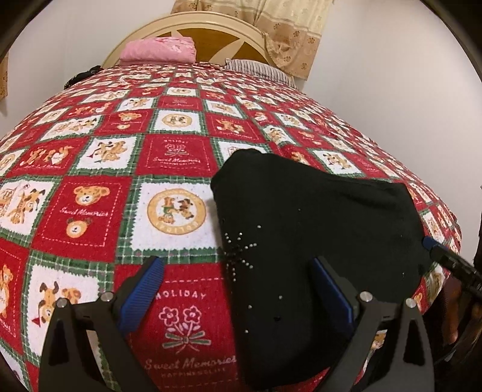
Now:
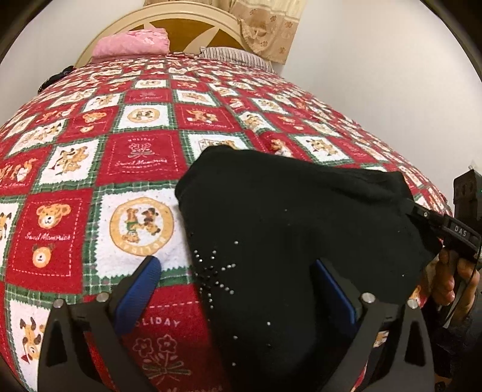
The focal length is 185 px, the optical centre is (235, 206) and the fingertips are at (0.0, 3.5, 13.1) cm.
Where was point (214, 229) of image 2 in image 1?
[243, 218]
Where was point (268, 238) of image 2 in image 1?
[287, 229]
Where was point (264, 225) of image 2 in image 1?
[285, 218]
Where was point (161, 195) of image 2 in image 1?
[196, 189]
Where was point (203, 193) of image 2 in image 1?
[235, 188]
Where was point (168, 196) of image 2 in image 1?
[202, 190]
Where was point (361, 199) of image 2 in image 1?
[367, 204]
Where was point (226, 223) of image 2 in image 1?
[254, 214]
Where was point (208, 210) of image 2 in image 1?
[239, 202]
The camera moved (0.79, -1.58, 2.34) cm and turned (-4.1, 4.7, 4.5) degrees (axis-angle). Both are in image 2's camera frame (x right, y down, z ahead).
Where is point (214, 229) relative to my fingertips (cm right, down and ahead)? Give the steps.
Match in image 1: (243, 218)
Lens distortion: small
Corrected for the turn = (243, 218) rotated by (4.1, -4.7, -4.5) degrees = (228, 205)
Disparity in y = 205 - 229 = -24 px
Pixels from centre = 205 - 206 = -1 px
Depth = (focal length * move down - pixels from centre * move ahead) / disparity = (185 * (-1.58) - (-1) * 2.34) / (-24) = (-292.3 - (-2.34)) / (-24) = -289.96 / (-24) = 12.1 cm
Right of the camera = (x - centre x) * depth / focal length = (214 - 235) * 12.1 / 185 = -1.4 cm
Down from the camera = (y - centre y) * depth / focal length = (229 - 206) * 12.1 / 185 = 1.5 cm
From the fingertips = (right, down, depth) - fingertips = (-1.4, 1.5, 12.1) - (0.0, 3.5, 13.1) = (-1.4, -2.0, -1.0) cm
Between the fingers? no
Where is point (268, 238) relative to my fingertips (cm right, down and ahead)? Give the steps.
Match in image 1: (287, 229)
Lens distortion: small
Corrected for the turn = (287, 229) rotated by (4.1, -4.7, -4.5) degrees = (272, 212)
Disparity in y = 212 - 238 = -26 px
Pixels from centre = 212 - 206 = 6 px
Depth = (focal length * move down - pixels from centre * move ahead) / disparity = (185 * (-1.58) - 6 * 2.34) / (-26) = (-292.3 - 14.04) / (-26) = -306.34 / (-26) = 11.8 cm
Right of the camera = (x - centre x) * depth / focal length = (268 - 235) * 11.8 / 185 = 2.1 cm
Down from the camera = (y - centre y) * depth / focal length = (238 - 206) * 11.8 / 185 = 2.0 cm
From the fingertips = (right, down, depth) - fingertips = (2.1, 2.0, 11.8) - (0.0, 3.5, 13.1) = (2.1, -1.5, -1.3) cm
Between the fingers? maybe
